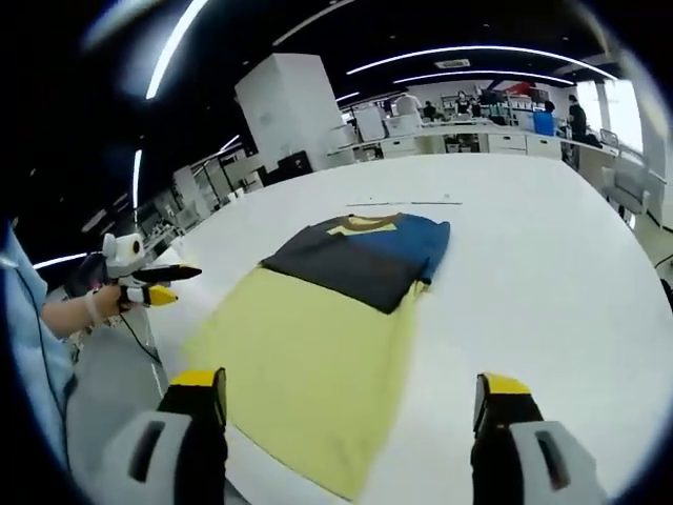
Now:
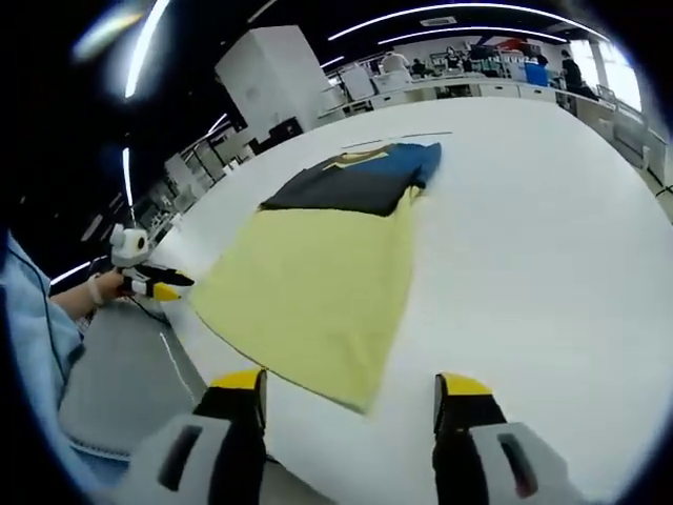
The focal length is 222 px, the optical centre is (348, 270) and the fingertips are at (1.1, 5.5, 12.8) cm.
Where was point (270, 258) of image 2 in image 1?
[267, 333]
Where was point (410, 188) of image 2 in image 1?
[415, 284]
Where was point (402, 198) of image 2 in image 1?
[406, 294]
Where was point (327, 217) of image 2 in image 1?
[328, 298]
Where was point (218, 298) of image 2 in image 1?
[210, 355]
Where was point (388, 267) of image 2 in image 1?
[385, 376]
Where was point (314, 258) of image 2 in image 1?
[312, 348]
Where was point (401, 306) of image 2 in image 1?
[394, 412]
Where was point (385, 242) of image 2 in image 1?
[384, 345]
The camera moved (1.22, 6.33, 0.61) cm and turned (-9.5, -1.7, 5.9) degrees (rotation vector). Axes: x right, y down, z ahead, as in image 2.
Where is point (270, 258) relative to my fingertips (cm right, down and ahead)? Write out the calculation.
Match in image 1: (267, 333)
Lens distortion: too large to triangulate
Depth by eye ~ 28.0 cm
Right of the camera ~ -10.3 cm
Down from the camera ~ -1.6 cm
From the fingertips = (right, down, depth) - fingertips = (-10.3, -1.6, 28.0) - (1.1, 5.5, 12.8) = (-11.4, -7.1, 15.2) cm
Would closing now pinch that exact spot? no
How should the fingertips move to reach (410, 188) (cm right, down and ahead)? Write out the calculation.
Match in image 1: (415, 284)
Lens distortion: too large to triangulate
Depth by eye ~ 24.6 cm
Right of the camera ~ 7.4 cm
Down from the camera ~ -9.7 cm
From the fingertips = (right, down, depth) - fingertips = (7.4, -9.7, 24.6) - (1.1, 5.5, 12.8) = (6.3, -15.2, 11.8) cm
Would closing now pinch that exact spot? no
